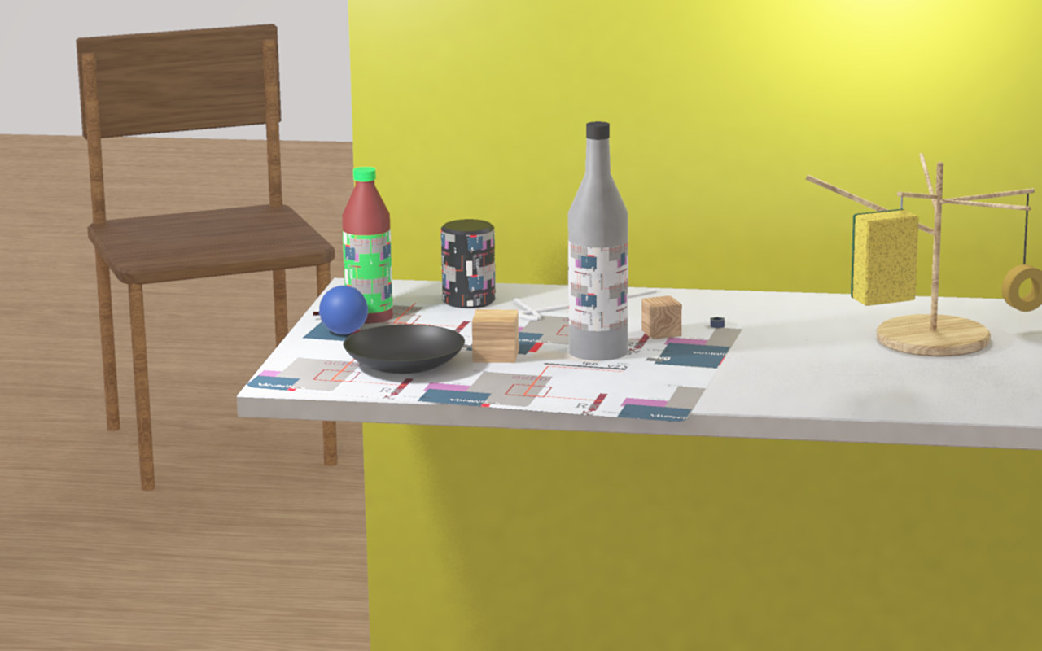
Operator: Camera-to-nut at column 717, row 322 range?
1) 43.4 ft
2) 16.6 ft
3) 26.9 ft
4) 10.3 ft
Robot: 4
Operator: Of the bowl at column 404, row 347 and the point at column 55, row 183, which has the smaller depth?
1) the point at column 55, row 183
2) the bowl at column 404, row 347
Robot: 2
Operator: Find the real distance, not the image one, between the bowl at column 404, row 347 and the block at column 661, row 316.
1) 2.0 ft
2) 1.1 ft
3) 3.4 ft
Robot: 2
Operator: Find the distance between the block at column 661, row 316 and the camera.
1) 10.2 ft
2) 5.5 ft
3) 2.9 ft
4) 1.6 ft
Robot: 1
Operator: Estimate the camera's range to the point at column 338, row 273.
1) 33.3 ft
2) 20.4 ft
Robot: 2
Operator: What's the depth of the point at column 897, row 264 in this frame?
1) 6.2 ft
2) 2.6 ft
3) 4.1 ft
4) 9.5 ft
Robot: 4
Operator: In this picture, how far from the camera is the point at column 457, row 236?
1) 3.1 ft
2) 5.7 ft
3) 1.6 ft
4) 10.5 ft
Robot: 4
